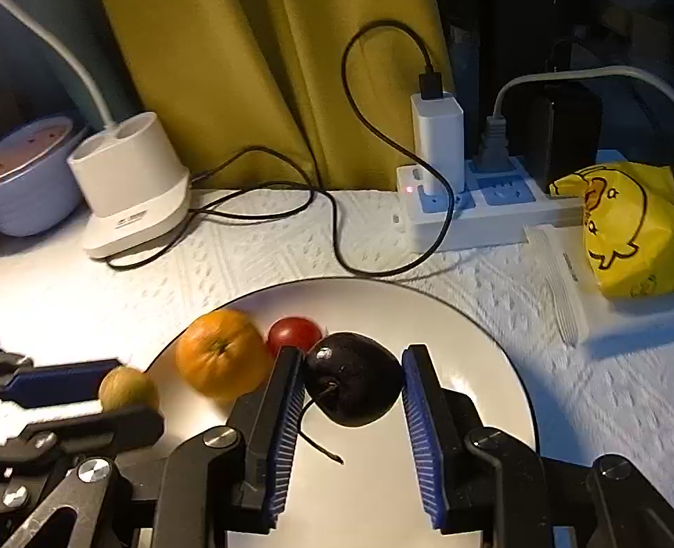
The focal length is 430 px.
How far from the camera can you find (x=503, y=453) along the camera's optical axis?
0.243 ft

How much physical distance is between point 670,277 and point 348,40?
9.43 inches

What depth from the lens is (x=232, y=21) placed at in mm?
240

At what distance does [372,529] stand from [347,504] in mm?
16

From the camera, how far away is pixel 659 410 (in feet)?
0.517

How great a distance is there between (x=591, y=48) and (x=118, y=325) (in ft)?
1.400

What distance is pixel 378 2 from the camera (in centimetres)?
22.0

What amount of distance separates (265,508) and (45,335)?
27.3 cm

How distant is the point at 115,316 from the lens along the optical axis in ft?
0.869

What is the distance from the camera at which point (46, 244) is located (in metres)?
0.342

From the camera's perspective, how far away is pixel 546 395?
0.183m

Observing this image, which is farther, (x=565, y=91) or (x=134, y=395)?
(x=565, y=91)

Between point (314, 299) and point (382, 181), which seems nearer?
point (314, 299)

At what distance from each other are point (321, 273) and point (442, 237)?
79 mm

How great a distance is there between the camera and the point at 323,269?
0.276 meters

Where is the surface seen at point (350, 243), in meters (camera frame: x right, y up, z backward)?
(0.009, 0.021, -0.292)

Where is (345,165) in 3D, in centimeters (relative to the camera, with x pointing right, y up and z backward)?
(0.6, 8.5, -33.1)

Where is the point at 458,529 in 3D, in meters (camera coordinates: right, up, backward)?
(0.022, -0.048, -0.067)

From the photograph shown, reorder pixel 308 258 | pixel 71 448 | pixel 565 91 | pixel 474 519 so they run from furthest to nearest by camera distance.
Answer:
pixel 308 258
pixel 565 91
pixel 71 448
pixel 474 519

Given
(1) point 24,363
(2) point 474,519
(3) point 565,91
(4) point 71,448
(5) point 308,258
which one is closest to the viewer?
(2) point 474,519

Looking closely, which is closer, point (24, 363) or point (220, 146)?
point (24, 363)

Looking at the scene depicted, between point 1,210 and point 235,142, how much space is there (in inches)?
9.22

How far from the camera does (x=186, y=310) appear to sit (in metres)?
0.263
